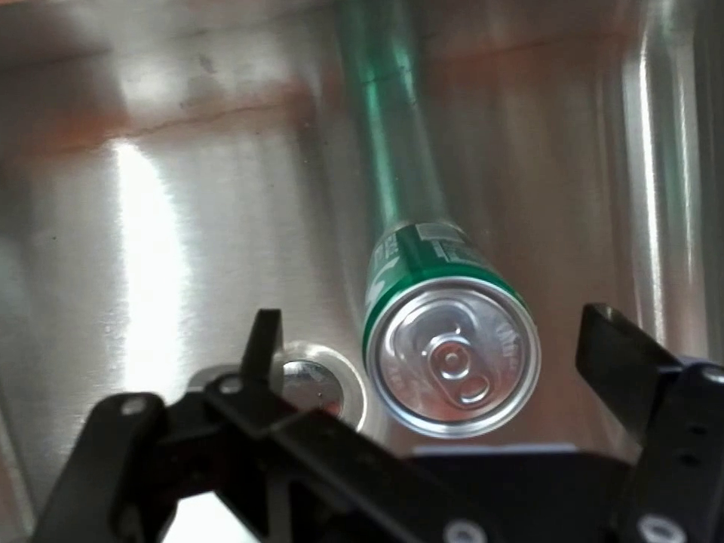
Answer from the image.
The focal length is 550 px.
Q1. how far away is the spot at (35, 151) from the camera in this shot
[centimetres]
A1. 25.4cm or so.

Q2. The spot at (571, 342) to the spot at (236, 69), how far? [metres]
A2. Roughly 0.201m.

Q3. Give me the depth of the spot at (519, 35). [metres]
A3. About 0.236m from the camera.

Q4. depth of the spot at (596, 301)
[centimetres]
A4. It's 26.4cm away.

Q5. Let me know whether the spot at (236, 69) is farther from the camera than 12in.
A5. No

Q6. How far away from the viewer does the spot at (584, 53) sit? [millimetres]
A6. I'd say 236mm.

